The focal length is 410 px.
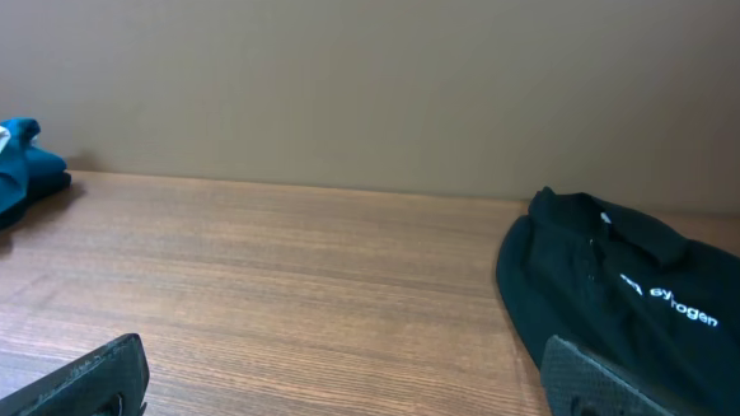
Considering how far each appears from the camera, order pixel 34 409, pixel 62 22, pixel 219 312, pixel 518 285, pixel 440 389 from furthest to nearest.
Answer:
1. pixel 62 22
2. pixel 518 285
3. pixel 219 312
4. pixel 440 389
5. pixel 34 409

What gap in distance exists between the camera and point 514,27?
20.12 inches

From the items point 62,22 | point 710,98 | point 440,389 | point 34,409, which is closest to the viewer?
point 34,409

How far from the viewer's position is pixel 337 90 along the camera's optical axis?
0.58 metres

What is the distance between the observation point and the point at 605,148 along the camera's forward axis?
0.57 metres

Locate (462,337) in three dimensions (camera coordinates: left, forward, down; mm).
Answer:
(-80, 362, 113)

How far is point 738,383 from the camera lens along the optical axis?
1.056 ft

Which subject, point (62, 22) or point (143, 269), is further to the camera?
point (62, 22)

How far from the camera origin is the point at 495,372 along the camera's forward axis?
0.33 m

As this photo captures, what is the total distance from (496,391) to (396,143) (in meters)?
0.38

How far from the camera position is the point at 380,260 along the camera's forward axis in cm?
46.9

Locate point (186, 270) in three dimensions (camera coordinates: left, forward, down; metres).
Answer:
(0.201, 0.443, 0.068)

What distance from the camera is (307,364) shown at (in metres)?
0.33

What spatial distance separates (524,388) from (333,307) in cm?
17.6

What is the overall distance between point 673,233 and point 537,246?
165 mm

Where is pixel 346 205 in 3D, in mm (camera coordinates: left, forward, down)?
(34, 593, -4)

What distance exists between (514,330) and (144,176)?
24.42 inches

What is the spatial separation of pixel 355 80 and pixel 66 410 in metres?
0.55

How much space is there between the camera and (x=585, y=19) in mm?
498

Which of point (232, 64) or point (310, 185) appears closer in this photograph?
point (232, 64)

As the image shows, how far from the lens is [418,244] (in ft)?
1.64

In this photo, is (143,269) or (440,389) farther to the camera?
(143,269)

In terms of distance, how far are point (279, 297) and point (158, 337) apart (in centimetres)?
11.2
